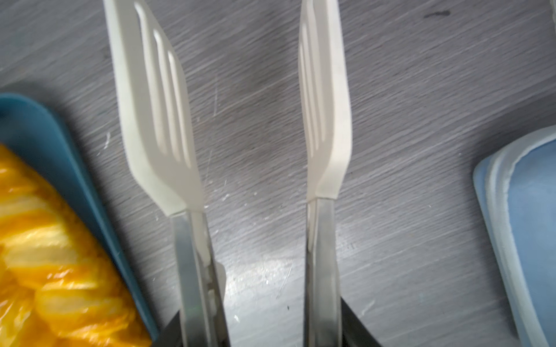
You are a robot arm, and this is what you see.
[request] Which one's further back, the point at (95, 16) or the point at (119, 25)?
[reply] The point at (95, 16).
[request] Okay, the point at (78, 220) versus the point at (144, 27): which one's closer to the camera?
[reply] The point at (144, 27).
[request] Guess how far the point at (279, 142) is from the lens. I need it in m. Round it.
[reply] About 0.15 metres.
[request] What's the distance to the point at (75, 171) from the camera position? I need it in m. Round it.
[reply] About 0.15 metres.
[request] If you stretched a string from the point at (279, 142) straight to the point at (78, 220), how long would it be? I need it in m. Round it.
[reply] About 0.16 metres.
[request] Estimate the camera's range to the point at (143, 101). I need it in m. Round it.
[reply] About 0.06 metres.
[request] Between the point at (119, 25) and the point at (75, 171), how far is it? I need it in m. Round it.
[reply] About 0.14 metres.
